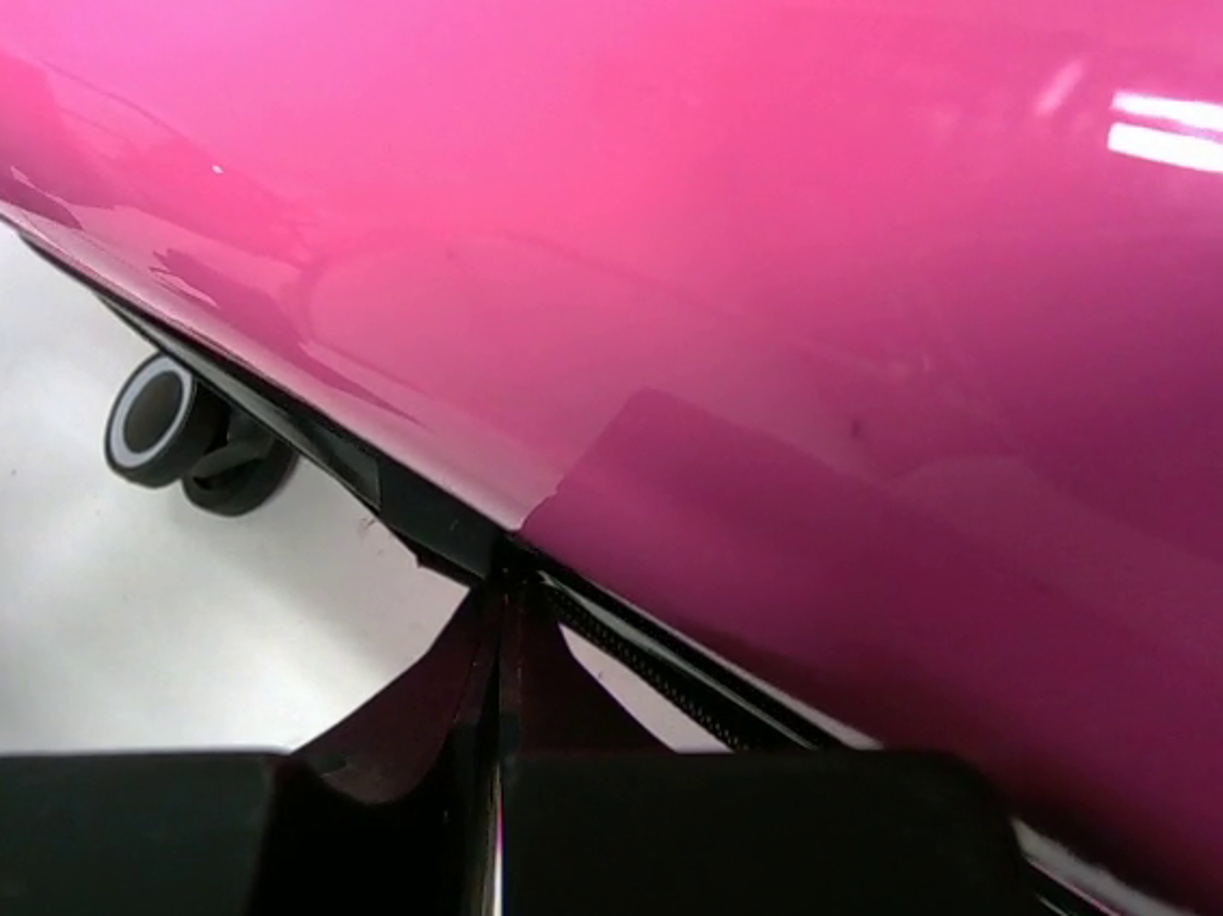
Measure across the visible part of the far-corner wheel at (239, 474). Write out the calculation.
Real size ~ 2.9 cm
Endpoints: (211, 452), (269, 497)
Apparent size = sqrt((269 - 211)**2 + (497 - 452)**2) = 73 px
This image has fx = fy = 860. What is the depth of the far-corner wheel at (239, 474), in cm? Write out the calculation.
Depth = focal length * real size / apparent size = 860 * 2.9 / 73 = 34.2 cm
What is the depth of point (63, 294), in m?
0.445
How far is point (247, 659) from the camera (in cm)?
32.8
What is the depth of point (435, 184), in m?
0.083
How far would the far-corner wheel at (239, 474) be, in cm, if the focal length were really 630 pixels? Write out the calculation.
Depth = focal length * real size / apparent size = 630 * 2.9 / 73 = 25.0 cm
